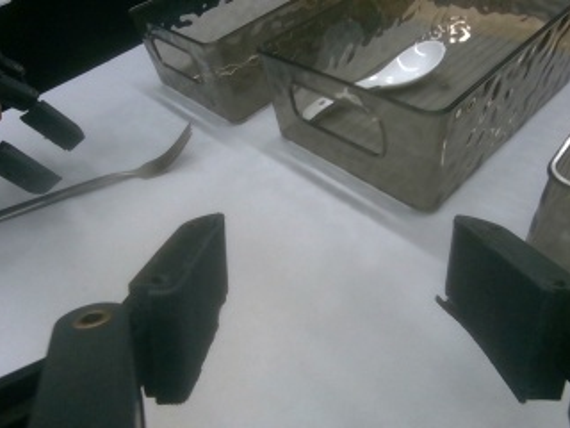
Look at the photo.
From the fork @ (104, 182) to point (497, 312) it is 12.8 in.
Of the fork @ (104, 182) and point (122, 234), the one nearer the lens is point (122, 234).
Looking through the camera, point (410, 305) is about 8.0 in away.
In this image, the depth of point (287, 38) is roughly 11.4 in.
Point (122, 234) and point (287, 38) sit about 7.5 in from each other.
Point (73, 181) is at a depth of 13.6 in.
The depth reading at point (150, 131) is 14.8 in.
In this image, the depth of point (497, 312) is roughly 3.1 in.
